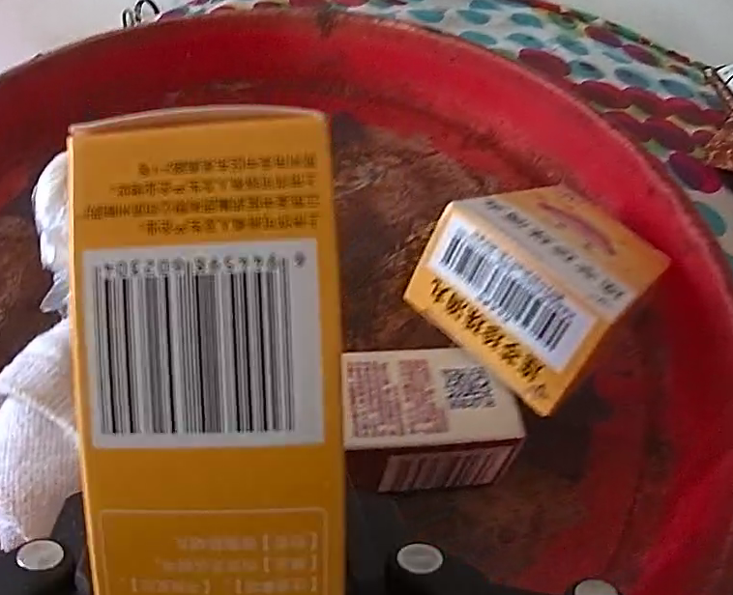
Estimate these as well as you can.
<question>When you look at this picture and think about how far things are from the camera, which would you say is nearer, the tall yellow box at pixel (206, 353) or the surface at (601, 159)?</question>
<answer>The tall yellow box at pixel (206, 353)</answer>
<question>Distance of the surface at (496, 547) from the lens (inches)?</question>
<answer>5.8 in</answer>
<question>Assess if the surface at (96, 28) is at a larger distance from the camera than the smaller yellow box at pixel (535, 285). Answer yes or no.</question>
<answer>Yes</answer>
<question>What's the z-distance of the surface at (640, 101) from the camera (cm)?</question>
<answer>31.5 cm</answer>
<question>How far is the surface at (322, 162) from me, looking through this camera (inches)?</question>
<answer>2.8 in</answer>
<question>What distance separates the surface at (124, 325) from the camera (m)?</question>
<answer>0.065 m</answer>
